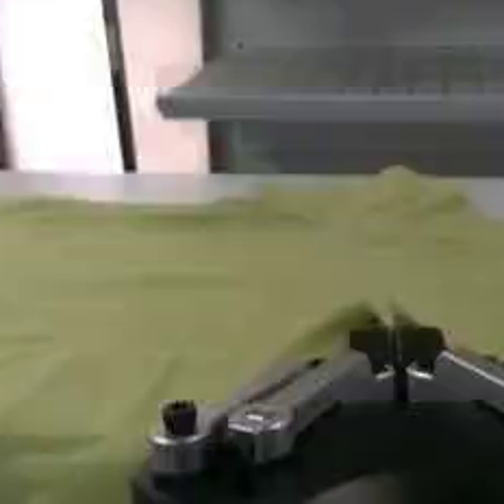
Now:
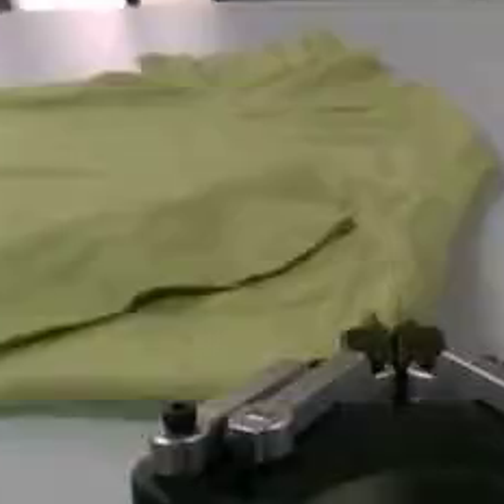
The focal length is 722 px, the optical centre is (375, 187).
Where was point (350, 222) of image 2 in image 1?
out of view
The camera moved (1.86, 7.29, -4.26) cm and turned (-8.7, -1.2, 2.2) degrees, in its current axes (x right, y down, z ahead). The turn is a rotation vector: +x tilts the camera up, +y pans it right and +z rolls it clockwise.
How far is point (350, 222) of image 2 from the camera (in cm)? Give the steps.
Match in image 1: out of view, so can't triangulate
Depth ≈ 32.3 cm
